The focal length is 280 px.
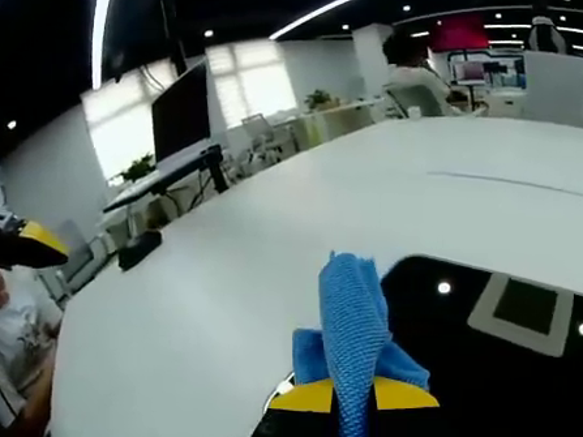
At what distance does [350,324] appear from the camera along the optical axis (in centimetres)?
10.5

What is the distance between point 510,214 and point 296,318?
0.721ft

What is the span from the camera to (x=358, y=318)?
10.6cm

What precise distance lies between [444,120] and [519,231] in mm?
714

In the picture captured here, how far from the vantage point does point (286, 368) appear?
5.75 inches

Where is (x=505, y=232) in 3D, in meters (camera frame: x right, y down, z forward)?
(0.180, 0.006, 0.183)

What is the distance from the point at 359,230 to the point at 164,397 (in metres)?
0.228

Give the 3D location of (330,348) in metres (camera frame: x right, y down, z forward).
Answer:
(0.015, 0.052, 0.101)

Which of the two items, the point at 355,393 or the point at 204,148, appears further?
the point at 204,148

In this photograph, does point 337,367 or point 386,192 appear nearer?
point 337,367

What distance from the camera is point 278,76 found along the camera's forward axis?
509.2 centimetres

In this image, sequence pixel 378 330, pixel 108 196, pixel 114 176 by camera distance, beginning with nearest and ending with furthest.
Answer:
pixel 378 330
pixel 108 196
pixel 114 176

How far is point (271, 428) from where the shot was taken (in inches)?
2.42

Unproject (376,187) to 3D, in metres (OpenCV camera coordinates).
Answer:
(0.113, -0.044, 0.359)

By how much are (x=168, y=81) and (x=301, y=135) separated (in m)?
2.597

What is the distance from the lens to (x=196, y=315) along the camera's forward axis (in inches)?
8.99

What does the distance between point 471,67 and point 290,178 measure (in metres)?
2.749

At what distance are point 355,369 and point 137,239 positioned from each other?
1.623ft

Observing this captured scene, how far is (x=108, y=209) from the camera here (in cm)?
66.4

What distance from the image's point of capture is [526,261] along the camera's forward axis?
14.5 centimetres

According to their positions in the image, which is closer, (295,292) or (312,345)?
(312,345)

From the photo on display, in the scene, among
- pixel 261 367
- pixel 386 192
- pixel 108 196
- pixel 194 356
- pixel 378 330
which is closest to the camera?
pixel 378 330

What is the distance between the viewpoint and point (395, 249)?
21.7 centimetres
